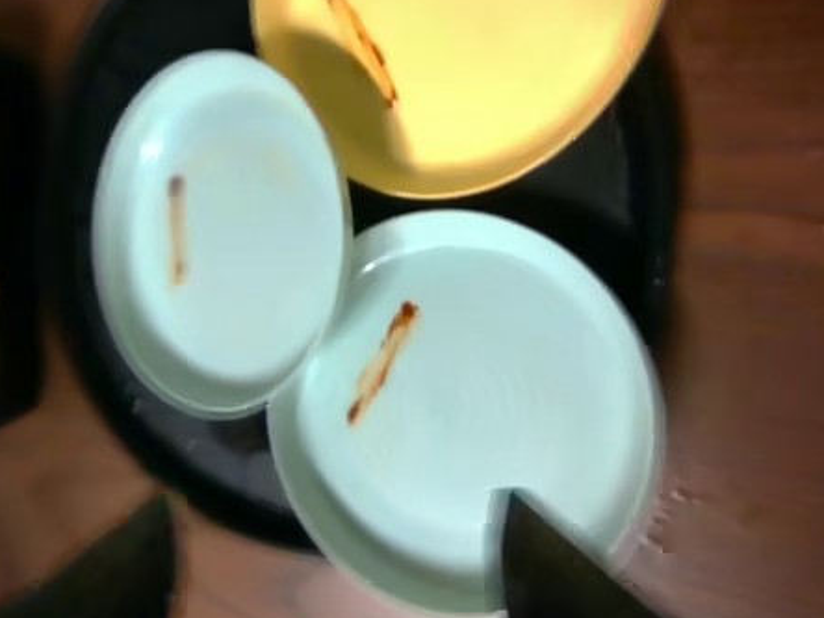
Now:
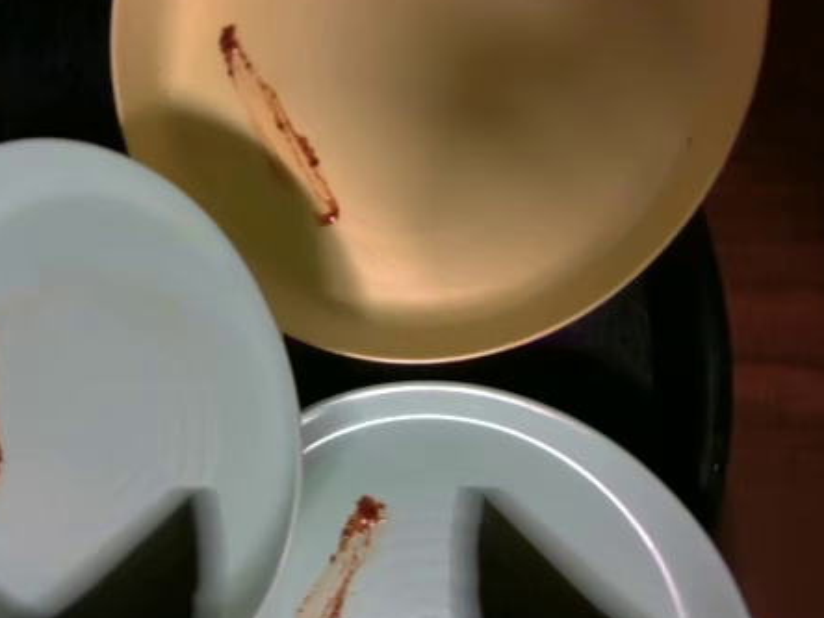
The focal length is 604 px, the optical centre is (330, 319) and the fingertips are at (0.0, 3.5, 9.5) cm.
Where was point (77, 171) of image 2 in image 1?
[231, 73]
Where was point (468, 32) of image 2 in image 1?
out of view
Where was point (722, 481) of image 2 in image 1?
[670, 299]
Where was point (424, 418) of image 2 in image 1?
[448, 245]
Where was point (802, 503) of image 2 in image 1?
[755, 328]
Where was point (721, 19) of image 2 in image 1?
out of view
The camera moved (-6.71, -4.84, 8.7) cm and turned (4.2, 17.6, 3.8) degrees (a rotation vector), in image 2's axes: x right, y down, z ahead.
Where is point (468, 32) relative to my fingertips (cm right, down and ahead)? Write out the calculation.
Same point in image 1: out of view, so can't triangulate
Depth: about 19.0 cm
Right of the camera = (x - centre x) * depth / focal length = (468 - 330) * 19.0 / 604 = 4.3 cm
Down from the camera = (y - centre y) * depth / focal length = (32 - 319) * 19.0 / 604 = -9.0 cm
Offset = (right, down, depth) - fingertips = (4.3, -9.0, 19.0) - (0.0, 3.5, 9.5) = (4.3, -12.5, 9.5) cm
Between the fingers? no
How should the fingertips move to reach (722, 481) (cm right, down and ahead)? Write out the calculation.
Same point in image 1: (670, 299)
Lens distortion: small
Without the rotation = (670, 299) rotated by (-4.2, -17.6, -3.8) degrees = (455, 329)
Shift in x = 455 - 722 = -267 px
Pixels from centre = 455 - 330 = 125 px
Depth = (focal length * move right - pixels from centre * move ahead) / shift = (604 * (-6.71) - 125 * 8.7) / (-267) = (-4052.84 - 1087.5) / (-267) = -5140.34 / (-267) = 19.3 cm
Right of the camera: about 12.7 cm
Down from the camera: about 5.2 cm
Offset = (right, down, depth) - fingertips = (12.7, 5.2, 19.3) - (0.0, 3.5, 9.5) = (12.7, 1.7, 9.8) cm
Between the fingers? no
